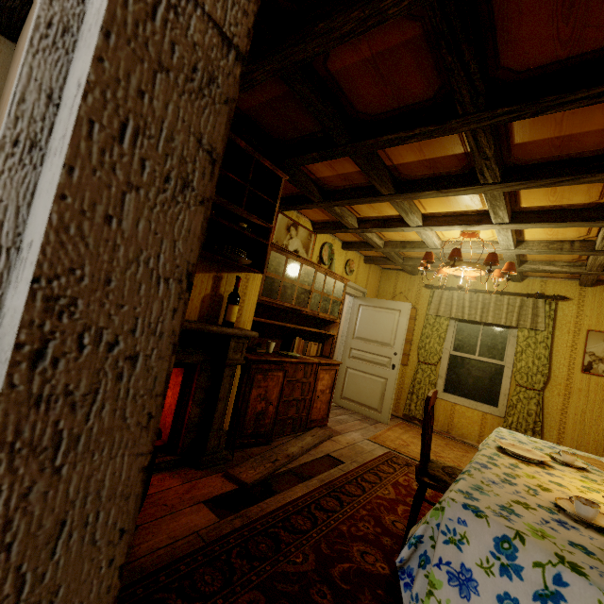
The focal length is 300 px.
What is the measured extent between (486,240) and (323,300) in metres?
2.23

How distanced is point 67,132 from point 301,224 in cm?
405

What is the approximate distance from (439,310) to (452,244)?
1736 mm

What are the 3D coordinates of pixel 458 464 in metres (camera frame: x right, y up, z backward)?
(2.05, -2.13, -3.96)

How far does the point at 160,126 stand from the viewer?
0.49 meters

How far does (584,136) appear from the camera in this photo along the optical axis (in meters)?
1.90

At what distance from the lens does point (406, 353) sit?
5.91m

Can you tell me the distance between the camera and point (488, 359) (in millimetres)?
5137

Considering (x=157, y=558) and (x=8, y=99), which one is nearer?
(x=8, y=99)

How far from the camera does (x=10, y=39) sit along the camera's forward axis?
1948 millimetres

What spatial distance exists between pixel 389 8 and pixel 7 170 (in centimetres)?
157

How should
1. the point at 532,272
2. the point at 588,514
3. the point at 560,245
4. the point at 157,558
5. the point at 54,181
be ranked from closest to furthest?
the point at 54,181, the point at 588,514, the point at 157,558, the point at 560,245, the point at 532,272

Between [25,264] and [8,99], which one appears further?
[8,99]

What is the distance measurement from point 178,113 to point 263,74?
5.41ft

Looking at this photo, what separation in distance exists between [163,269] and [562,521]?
1.66 metres

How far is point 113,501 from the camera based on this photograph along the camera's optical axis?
0.50 m

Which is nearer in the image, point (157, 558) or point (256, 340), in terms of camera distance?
point (157, 558)

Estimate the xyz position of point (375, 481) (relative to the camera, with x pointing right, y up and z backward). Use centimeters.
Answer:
(73, -180, -302)

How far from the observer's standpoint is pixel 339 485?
279 centimetres

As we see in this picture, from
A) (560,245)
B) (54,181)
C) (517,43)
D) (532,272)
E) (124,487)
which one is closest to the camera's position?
(54,181)

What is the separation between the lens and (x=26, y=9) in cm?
170

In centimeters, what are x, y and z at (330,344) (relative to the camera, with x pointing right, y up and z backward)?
(44, -65, -459)

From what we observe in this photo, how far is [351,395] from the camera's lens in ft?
18.2
